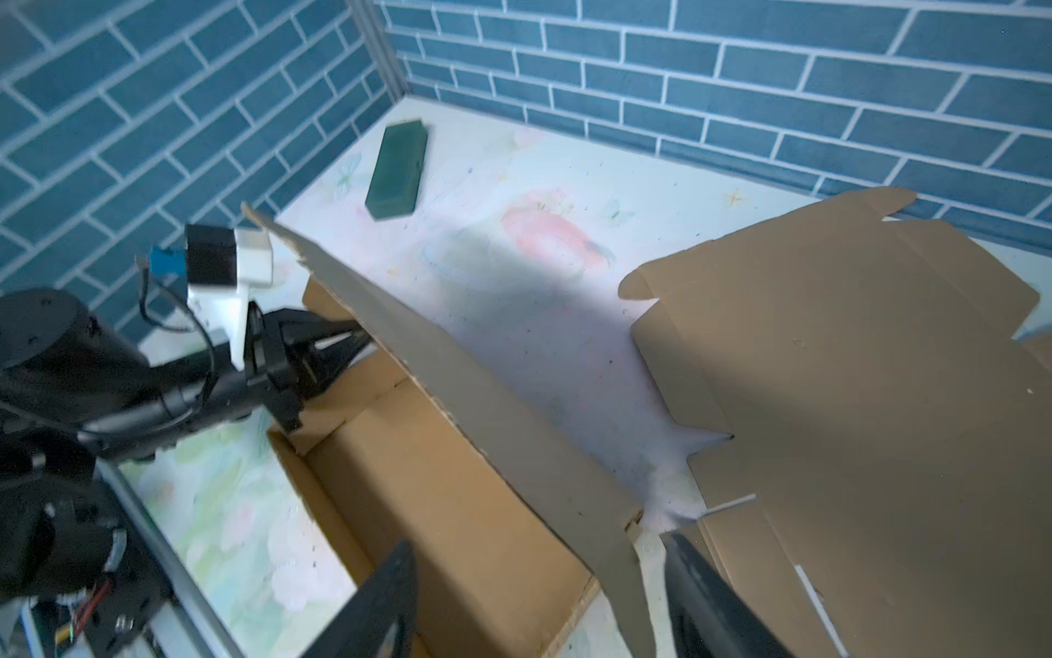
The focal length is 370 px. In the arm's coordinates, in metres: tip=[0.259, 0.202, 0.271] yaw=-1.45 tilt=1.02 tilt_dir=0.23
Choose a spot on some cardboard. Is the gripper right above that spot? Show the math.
Cardboard: at (823, 339)
Going straight down, the gripper lands at: (586, 573)
Gap right in the picture ≈ 0.251 m
Gap up in the picture ≈ 0.186 m
Picture right, in the arm's axes = (cos(yaw), sin(yaw)) = (cos(-1.45), sin(-1.45)) = (0.121, -0.993)
Picture up, in the arm's axes = (-sin(yaw), cos(yaw)) = (0.993, 0.121)
Move = gap right × picture right + gap up × picture up = 0.251 × (0.121, -0.993) + 0.186 × (0.993, 0.121) = (0.215, -0.227) m
New position = tip + move = (0.259, 0.202) + (0.215, -0.227) = (0.474, -0.025) m
Distance to move = √(0.215² + (-0.227)²) = 0.313 m
Lined up (within 0.02 m)? 0.313 ≥ 0.02, so no
